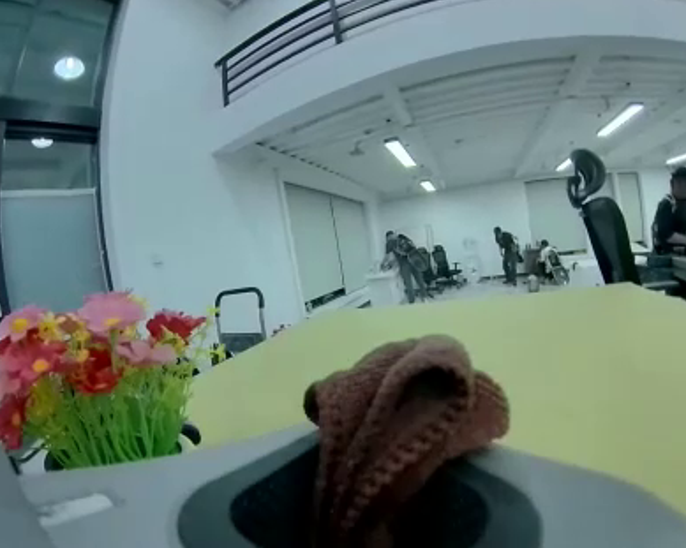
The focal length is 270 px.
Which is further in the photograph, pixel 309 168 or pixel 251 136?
pixel 309 168

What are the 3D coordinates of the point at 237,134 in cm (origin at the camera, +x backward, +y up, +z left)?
(-266.1, 150.7, 115.4)

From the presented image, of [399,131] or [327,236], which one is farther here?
[327,236]

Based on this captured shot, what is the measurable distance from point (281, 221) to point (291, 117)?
1653mm

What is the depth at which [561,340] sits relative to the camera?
1.194 ft

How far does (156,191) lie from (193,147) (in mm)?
706

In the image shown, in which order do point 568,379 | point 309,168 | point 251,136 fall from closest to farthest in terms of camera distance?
point 568,379 → point 251,136 → point 309,168

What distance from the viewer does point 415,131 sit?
3.311m

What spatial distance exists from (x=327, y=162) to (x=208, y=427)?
479.2 cm

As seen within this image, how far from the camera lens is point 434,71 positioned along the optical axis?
1957 millimetres

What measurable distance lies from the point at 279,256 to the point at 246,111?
1.925m

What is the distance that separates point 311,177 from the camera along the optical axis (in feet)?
15.158

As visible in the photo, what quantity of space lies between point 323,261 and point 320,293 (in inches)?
24.37

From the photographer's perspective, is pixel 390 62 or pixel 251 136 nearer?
pixel 390 62

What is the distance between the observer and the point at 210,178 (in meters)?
2.829

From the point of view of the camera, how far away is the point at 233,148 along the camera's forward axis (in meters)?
2.890

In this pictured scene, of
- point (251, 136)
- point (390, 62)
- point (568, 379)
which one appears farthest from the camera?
point (251, 136)

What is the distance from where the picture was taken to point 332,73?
2.083m

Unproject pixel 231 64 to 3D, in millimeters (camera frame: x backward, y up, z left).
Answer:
(-2767, 2599, 1406)

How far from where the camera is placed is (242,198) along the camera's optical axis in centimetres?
325.2

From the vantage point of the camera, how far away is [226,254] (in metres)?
2.981

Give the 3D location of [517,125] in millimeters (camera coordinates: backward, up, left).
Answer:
(-3285, 2285, -2574)

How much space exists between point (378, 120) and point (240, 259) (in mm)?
2443
